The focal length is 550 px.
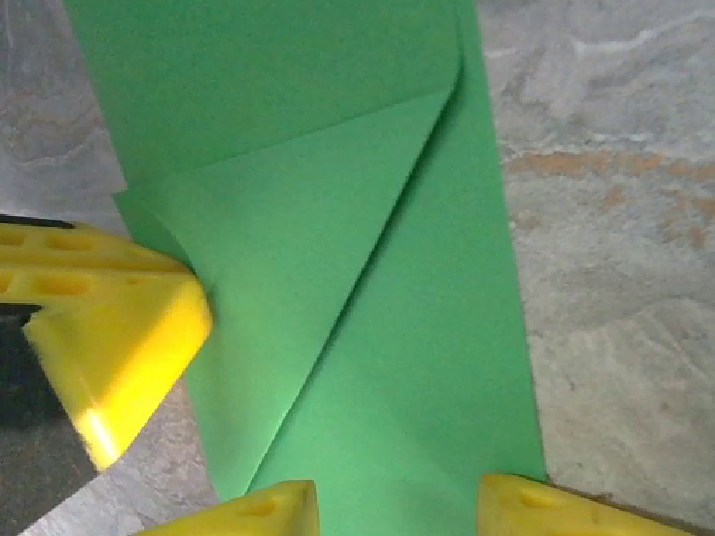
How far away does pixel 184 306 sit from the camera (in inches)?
4.80

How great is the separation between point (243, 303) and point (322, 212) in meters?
0.035

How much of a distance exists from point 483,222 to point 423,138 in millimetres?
15

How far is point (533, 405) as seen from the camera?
0.082 m

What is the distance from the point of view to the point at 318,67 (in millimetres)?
93

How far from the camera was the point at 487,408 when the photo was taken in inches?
3.48

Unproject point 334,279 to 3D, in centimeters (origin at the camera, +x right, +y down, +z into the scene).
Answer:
(-0.4, 0.2, 10.3)

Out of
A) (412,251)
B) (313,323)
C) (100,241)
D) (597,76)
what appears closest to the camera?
(597,76)

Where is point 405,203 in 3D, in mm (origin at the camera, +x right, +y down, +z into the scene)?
(8, -10, 89)

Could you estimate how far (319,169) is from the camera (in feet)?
0.323

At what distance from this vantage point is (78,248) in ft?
0.432

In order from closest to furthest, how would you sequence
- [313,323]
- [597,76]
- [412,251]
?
[597,76] < [412,251] < [313,323]

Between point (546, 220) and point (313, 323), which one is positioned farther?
point (313, 323)

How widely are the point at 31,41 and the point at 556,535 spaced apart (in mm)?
172

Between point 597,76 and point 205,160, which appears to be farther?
point 205,160

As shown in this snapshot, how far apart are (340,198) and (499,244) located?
31mm

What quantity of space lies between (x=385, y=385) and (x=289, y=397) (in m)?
0.029

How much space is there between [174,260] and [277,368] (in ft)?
0.119

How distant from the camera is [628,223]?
67 millimetres

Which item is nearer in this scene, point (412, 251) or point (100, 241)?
point (412, 251)

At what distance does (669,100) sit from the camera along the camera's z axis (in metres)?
0.061

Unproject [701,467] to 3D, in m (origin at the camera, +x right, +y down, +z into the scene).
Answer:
(0.045, 0.026, 0.068)

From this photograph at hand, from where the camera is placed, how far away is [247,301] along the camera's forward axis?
0.403 feet
